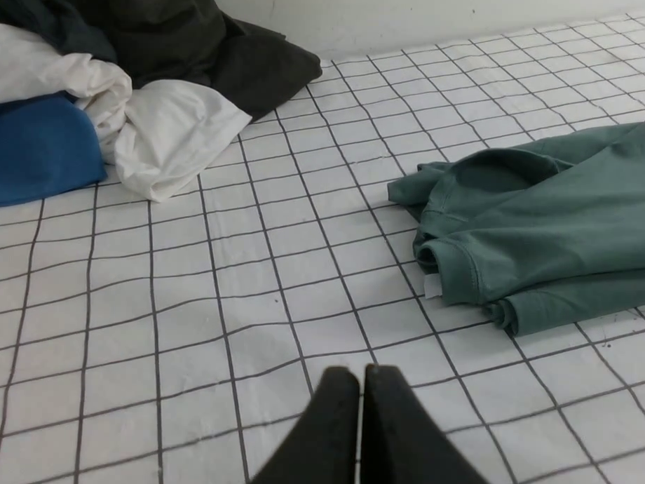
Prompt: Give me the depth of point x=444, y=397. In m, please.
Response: 0.394 m

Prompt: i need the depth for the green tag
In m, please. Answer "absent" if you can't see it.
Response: absent

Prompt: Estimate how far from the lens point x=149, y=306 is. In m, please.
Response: 0.477 m

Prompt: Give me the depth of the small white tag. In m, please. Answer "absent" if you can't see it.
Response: 0.456 m

